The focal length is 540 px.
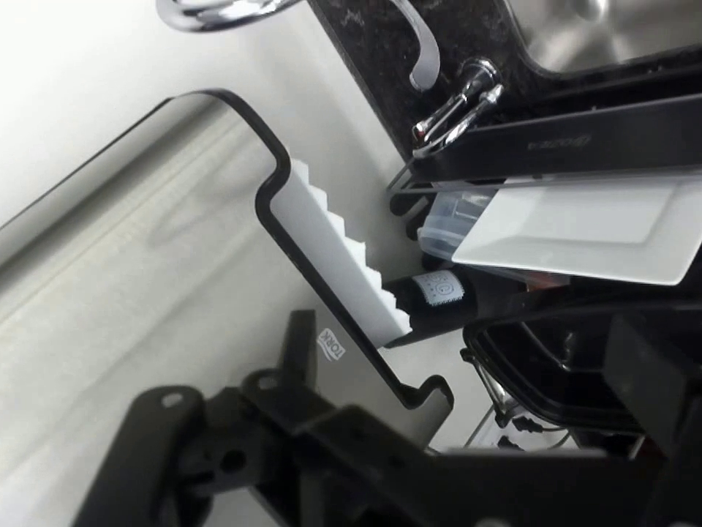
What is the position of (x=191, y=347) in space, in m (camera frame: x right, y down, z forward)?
(-0.093, 0.049, 0.317)

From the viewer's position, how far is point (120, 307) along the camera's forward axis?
0.970 ft

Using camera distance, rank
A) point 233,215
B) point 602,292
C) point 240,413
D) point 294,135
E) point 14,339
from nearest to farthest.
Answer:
1. point 240,413
2. point 14,339
3. point 233,215
4. point 602,292
5. point 294,135

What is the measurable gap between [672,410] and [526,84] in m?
0.53

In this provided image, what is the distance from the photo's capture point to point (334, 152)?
2.007 ft

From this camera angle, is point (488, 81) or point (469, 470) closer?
point (469, 470)

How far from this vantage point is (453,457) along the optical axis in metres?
0.09

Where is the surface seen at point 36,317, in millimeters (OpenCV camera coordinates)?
(-159, 27, 276)

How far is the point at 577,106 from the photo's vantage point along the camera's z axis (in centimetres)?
51.3

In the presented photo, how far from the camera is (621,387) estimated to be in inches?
5.92

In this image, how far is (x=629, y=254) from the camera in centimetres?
35.6

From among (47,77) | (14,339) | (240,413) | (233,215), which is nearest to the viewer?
(240,413)

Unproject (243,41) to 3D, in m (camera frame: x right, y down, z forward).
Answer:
(-0.108, -0.225, 0.549)

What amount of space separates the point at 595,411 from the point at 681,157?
0.23 metres

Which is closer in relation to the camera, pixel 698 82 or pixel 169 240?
pixel 169 240

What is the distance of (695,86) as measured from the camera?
0.42 meters

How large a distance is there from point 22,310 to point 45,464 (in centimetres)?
8.0

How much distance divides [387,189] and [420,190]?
7.7 cm

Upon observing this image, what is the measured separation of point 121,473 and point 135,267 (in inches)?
8.99

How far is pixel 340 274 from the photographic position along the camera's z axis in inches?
17.74

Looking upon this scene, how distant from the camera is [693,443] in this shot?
0.289 feet

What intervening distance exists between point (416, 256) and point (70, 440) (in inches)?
18.18

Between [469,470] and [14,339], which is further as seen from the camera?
[14,339]
